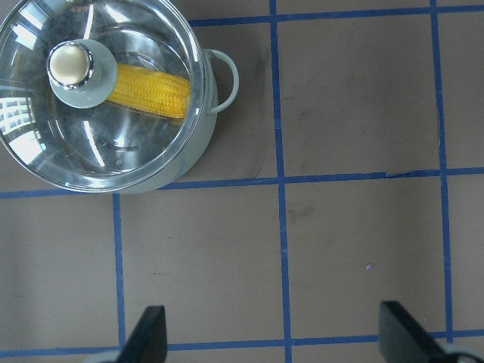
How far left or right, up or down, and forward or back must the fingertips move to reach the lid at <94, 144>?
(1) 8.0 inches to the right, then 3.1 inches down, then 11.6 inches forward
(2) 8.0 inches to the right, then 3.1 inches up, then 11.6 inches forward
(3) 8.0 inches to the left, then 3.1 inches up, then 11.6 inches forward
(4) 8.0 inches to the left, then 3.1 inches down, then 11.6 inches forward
(3)
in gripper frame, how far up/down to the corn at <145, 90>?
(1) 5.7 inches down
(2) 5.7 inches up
(2)
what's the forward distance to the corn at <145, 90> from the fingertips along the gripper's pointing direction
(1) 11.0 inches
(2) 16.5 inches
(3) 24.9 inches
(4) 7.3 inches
(1)
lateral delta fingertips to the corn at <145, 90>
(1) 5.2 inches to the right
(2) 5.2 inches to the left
(2)
